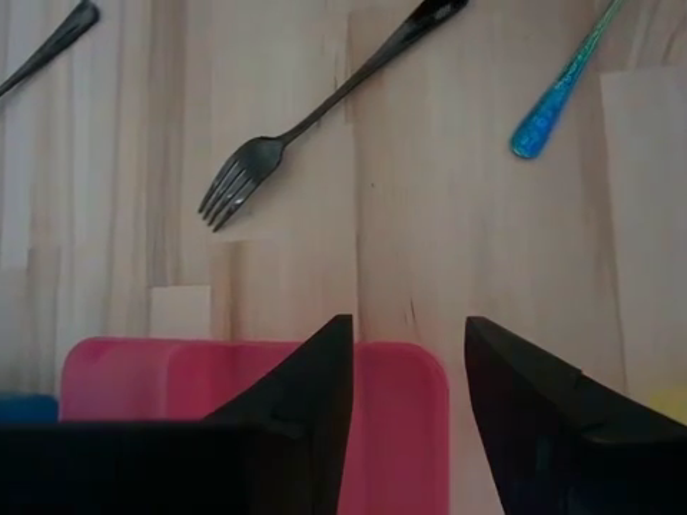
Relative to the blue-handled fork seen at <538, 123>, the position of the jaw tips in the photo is lower.
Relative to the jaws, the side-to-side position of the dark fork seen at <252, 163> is 8.5 cm to the left.
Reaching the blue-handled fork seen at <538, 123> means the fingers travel 7.8 cm to the right, 4.0 cm up and 17.0 cm forward.
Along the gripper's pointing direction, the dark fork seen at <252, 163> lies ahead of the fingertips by 17.9 cm.
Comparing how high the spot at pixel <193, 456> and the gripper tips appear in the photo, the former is lower.
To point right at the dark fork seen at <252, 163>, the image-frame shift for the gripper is up.
